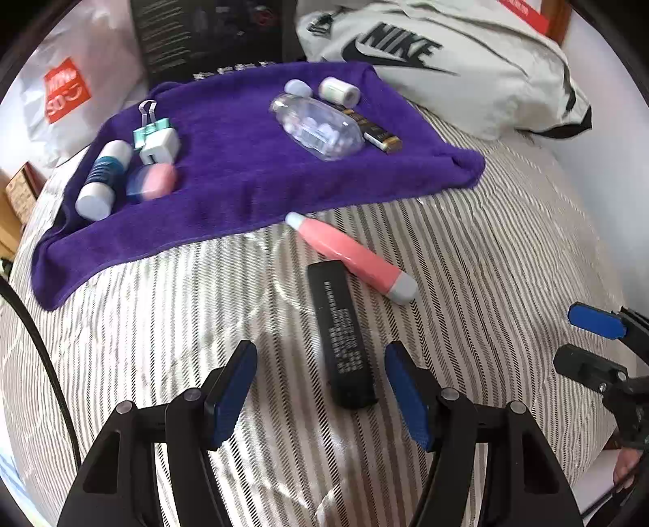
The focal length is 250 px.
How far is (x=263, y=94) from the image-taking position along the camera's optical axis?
0.720ft

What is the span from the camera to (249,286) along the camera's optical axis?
0.457 ft

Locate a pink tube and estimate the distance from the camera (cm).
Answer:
(351, 258), 13.8 cm

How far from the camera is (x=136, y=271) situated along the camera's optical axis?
0.14 m

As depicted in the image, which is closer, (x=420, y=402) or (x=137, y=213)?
(x=420, y=402)

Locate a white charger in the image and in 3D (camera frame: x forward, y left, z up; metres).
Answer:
(160, 147), at (0.151, 0.131, 0.110)

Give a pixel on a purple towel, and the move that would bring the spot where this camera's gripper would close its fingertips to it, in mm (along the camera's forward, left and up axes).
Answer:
(243,161), offset (43, 61, 129)

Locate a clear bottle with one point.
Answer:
(319, 126)

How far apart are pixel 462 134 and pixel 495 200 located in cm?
11.1

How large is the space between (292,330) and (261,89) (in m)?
0.27

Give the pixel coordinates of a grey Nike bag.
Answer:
[446,61]

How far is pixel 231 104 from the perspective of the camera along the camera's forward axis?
213 mm

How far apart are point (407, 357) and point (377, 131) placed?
7.17 inches

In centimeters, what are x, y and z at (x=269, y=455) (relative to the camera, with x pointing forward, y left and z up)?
(10.2, 2.6, -8.8)

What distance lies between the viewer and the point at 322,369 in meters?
0.12

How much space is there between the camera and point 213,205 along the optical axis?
12.8cm

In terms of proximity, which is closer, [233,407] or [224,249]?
[233,407]

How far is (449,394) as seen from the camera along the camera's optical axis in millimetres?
72

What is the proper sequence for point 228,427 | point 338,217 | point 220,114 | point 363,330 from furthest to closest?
point 220,114, point 338,217, point 363,330, point 228,427

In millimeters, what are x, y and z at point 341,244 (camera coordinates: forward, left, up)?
(141, -11, 21)

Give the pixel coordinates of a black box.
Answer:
(211,32)

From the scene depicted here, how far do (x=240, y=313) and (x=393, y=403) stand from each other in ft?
0.32

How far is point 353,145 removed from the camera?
16.9 centimetres
